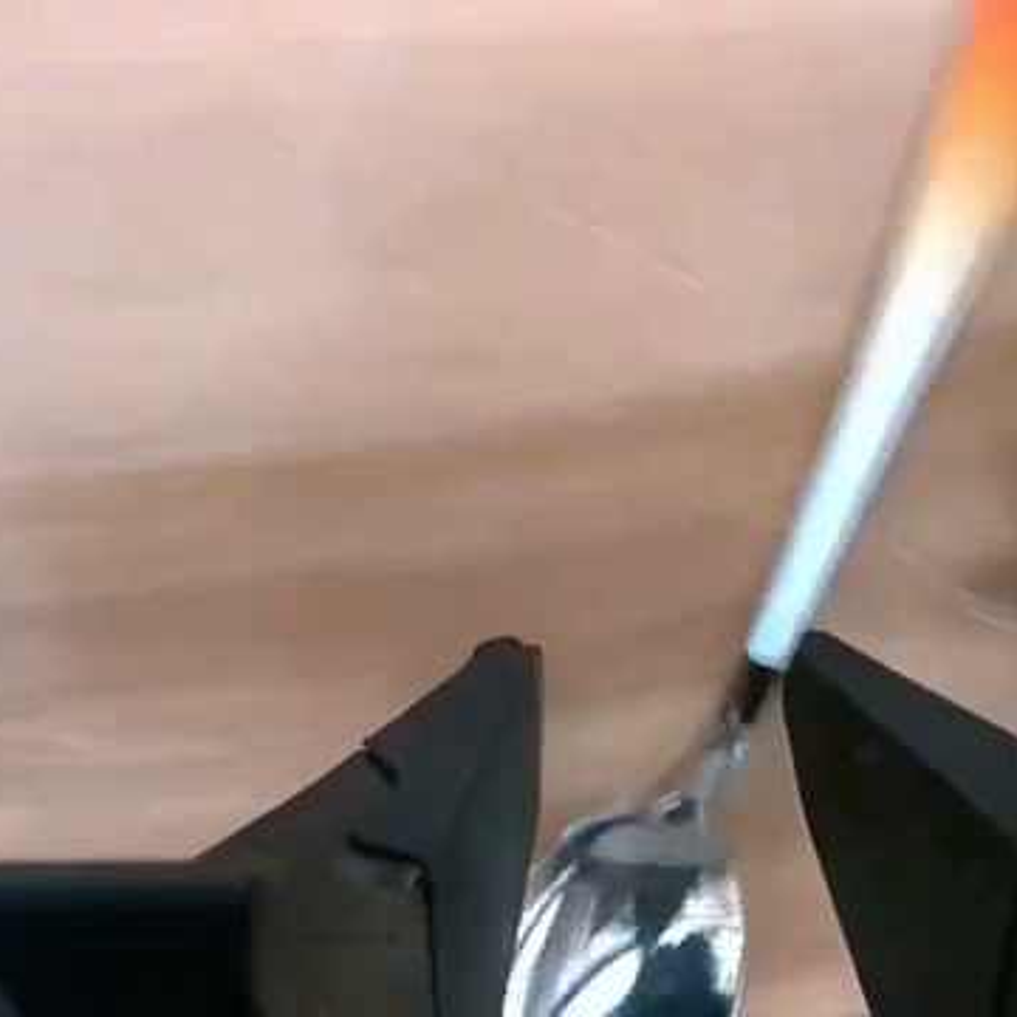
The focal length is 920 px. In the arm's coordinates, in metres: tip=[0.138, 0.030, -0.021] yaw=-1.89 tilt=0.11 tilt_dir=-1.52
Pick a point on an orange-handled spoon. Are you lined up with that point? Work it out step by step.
Orange-handled spoon: pixel (829, 509)
Where the gripper would land: (671, 667)
Gap right in the image ≈ 0.016 m
Gap up in the image ≈ 0.020 m
Image right, in the arm's axes = (cos(yaw), sin(yaw)) = (cos(-1.89), sin(-1.89)) = (-0.314, -0.949)
Image up, in the arm's axes = (-sin(yaw), cos(yaw)) = (0.949, -0.314)
Move = gap right × image right + gap up × image up = 0.016 × (-0.314, -0.949) + 0.020 × (0.949, -0.314) = (0.014, -0.021) m
New position = tip + move = (0.138, 0.030) + (0.014, -0.021) = (0.152, 0.009) m
Length of the move = √(0.014² + (-0.021)²) = 0.025 m
Lined up (within 0.02 m)? 0.025 ≥ 0.02, so no
